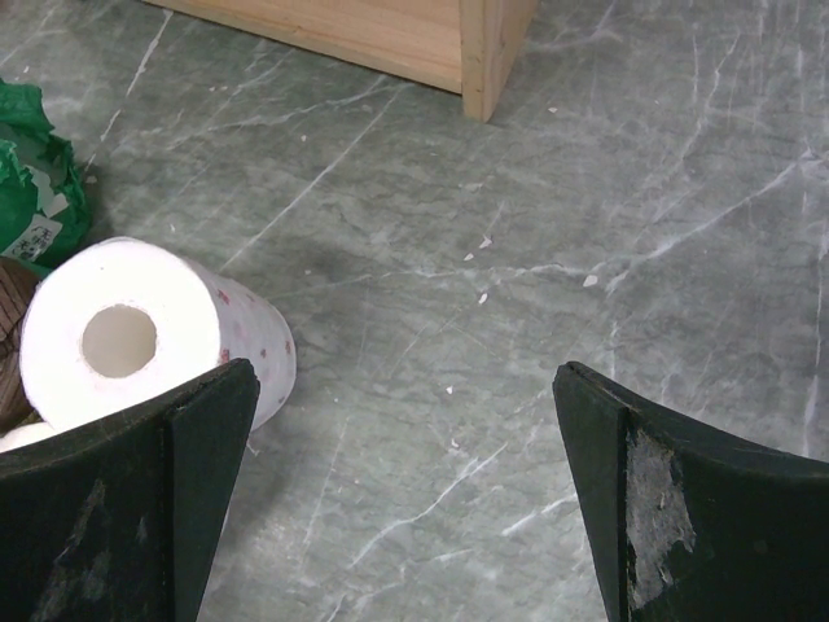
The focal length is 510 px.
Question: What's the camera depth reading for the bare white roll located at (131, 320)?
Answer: 0.258 metres

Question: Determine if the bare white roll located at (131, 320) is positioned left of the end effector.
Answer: Yes

